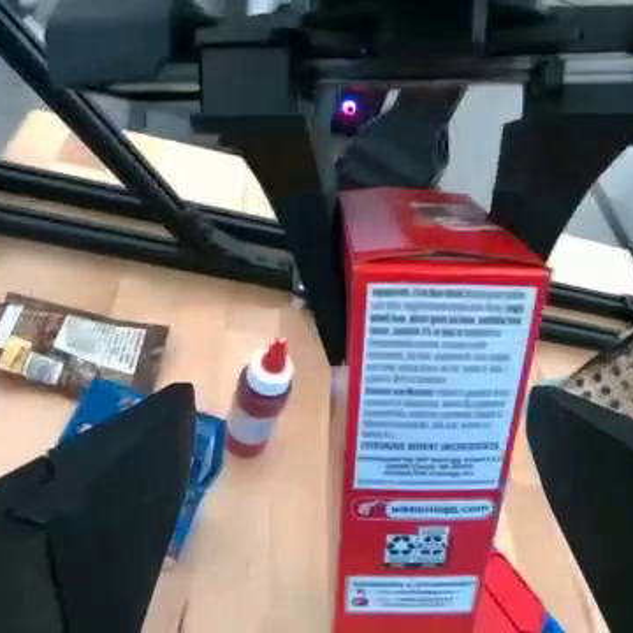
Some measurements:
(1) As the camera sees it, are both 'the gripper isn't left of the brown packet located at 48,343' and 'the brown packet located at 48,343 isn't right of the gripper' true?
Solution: Yes
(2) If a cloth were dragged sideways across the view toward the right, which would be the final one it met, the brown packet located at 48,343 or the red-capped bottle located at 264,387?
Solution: The red-capped bottle
